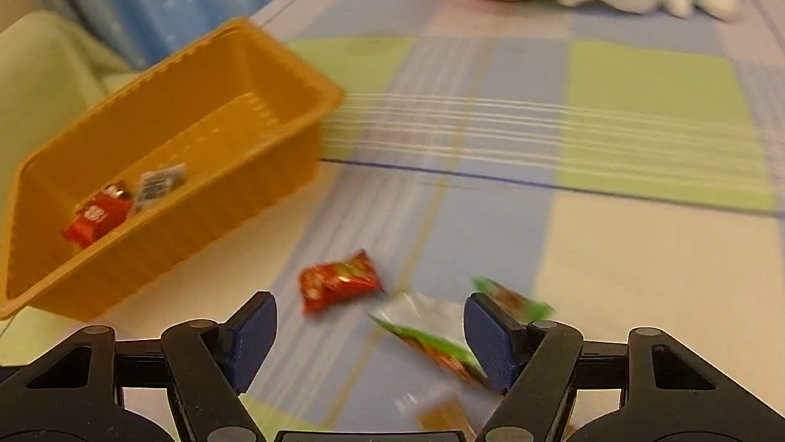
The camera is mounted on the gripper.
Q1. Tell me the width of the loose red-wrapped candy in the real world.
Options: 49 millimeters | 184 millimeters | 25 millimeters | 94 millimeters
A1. 25 millimeters

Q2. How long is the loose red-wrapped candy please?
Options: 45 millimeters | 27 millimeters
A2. 45 millimeters

